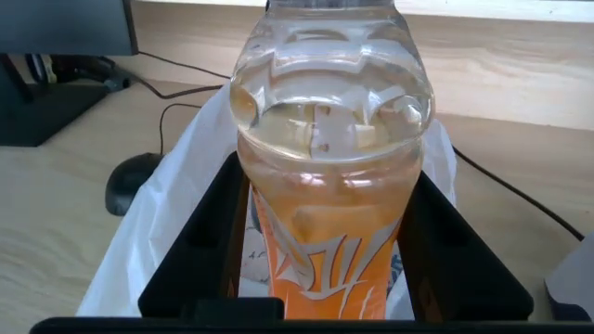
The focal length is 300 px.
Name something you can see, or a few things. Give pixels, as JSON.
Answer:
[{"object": "bottle", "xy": [330, 139]}]

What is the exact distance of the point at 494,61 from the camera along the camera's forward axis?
1.295 feet

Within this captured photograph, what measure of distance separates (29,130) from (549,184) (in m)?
0.631

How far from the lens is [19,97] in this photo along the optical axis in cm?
45.6

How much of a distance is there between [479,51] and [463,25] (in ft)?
0.136

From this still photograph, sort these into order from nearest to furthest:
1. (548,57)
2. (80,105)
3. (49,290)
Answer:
(49,290) → (548,57) → (80,105)

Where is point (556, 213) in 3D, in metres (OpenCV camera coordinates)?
(0.253, 0.045, 0.290)

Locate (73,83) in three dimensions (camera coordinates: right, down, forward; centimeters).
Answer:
(-38.2, -14.4, 52.8)

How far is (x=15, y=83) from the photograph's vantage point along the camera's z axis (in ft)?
1.503

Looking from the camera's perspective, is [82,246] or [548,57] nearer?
[82,246]

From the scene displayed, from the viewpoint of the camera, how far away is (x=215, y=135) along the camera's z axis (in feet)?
0.756

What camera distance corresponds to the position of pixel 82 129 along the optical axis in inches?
16.48

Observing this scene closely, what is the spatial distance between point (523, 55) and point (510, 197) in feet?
0.659

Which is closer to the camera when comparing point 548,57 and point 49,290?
point 49,290

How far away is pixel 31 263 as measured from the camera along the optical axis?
24.8 cm

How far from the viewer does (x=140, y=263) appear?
0.166m

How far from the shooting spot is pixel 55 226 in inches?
10.96

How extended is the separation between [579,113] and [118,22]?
1.949 feet
